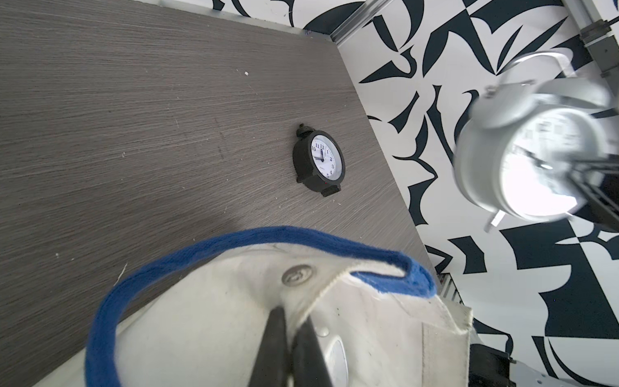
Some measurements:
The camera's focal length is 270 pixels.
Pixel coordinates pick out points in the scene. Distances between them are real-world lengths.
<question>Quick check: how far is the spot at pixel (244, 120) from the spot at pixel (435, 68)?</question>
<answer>0.538 m</answer>
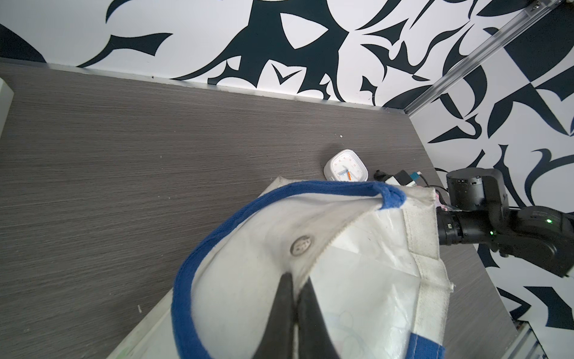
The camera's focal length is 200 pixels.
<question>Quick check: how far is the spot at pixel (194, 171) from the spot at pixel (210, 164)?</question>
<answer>0.032 m</answer>
